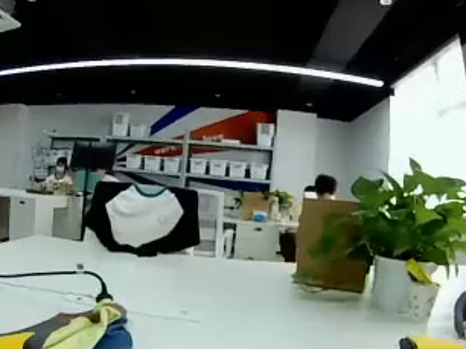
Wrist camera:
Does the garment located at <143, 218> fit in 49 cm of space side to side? yes
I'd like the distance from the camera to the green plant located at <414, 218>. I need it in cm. 61.5
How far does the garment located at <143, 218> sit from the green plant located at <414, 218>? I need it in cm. 97.6
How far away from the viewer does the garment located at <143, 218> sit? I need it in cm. 125.6
